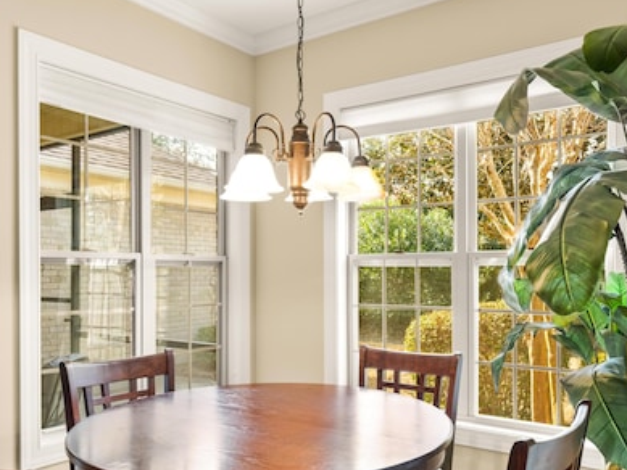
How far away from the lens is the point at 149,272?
124 inches

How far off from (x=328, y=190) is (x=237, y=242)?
1.86 meters

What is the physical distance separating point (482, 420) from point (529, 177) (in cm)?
124

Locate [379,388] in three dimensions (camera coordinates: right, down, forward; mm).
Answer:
(313, 727, 2611)

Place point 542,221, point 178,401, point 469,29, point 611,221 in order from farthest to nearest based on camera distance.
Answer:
1. point 469,29
2. point 178,401
3. point 542,221
4. point 611,221

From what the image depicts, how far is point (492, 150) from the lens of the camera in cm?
288

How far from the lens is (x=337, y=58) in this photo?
334 centimetres

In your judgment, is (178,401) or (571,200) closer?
(571,200)

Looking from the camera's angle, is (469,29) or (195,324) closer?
(469,29)

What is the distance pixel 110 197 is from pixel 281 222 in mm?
1013

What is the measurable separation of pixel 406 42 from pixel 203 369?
7.32 feet

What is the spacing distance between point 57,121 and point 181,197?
0.82m

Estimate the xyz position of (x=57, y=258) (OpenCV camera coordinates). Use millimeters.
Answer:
(-1232, 117, 2768)

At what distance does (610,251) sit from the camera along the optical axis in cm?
241

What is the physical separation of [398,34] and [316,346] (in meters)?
1.82

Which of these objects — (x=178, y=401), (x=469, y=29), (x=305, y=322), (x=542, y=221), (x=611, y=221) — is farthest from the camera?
(x=305, y=322)

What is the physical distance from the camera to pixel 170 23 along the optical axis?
10.6ft

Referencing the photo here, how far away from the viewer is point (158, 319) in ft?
10.7

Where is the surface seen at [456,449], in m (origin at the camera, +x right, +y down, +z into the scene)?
(0.72, 1.08, 2.76)

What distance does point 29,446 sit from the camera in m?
2.46

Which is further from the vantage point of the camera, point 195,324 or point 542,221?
point 195,324

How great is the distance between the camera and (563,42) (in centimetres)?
256

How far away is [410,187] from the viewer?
316cm
